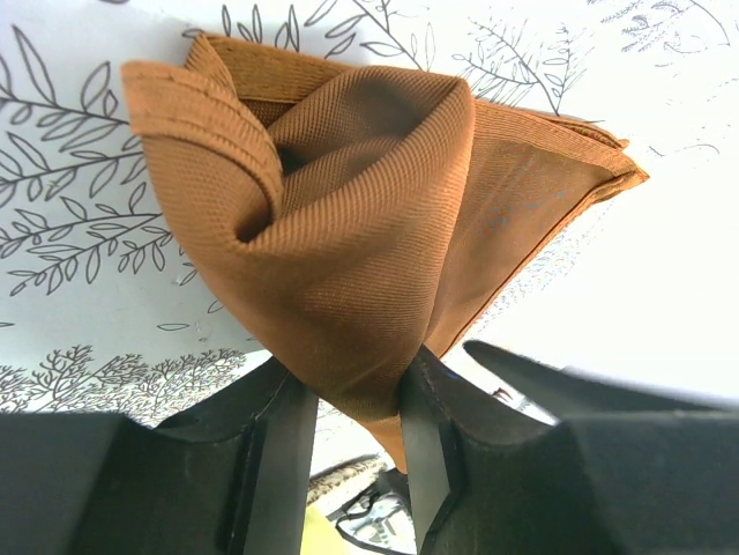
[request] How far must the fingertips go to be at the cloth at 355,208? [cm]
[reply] 7.8 cm.
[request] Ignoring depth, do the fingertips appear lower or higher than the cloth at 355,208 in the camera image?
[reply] Lower.
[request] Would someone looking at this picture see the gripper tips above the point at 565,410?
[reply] Yes.
